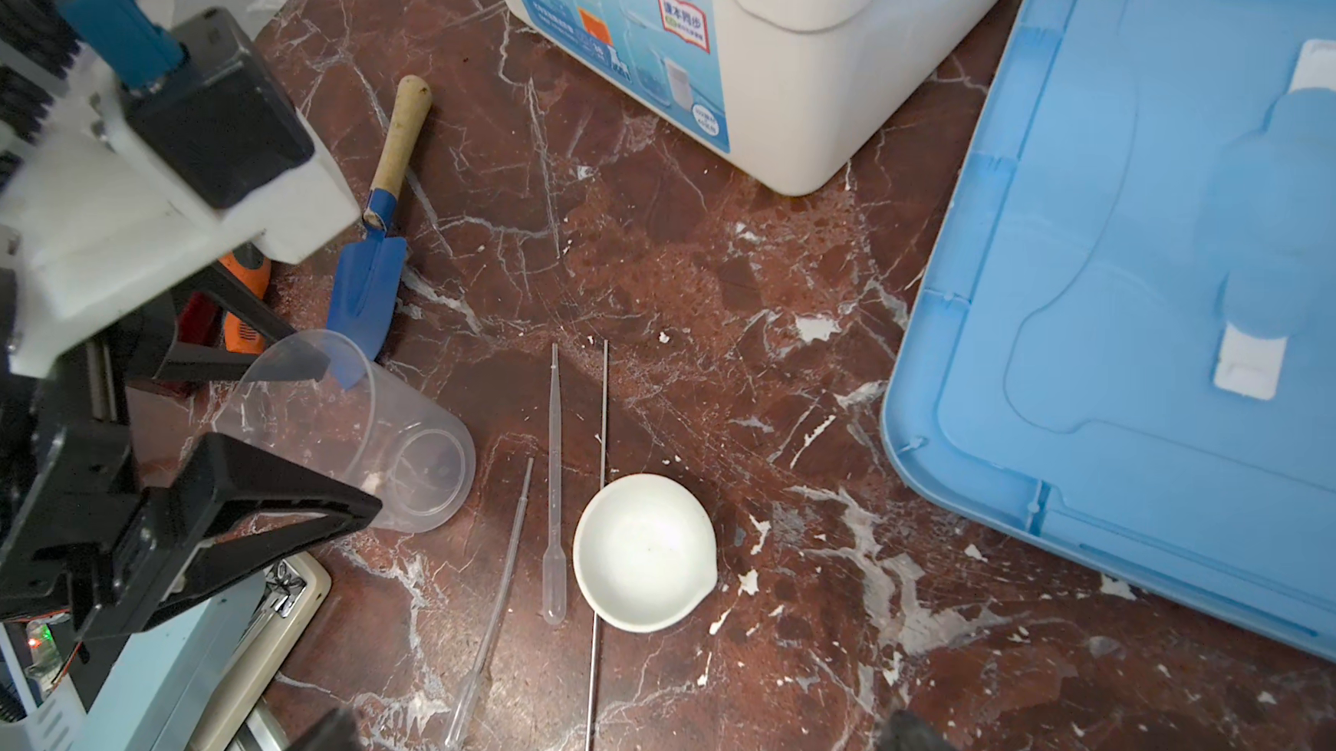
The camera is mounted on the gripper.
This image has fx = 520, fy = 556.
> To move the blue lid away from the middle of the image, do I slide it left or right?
Right.
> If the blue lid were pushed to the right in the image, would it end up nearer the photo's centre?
No.
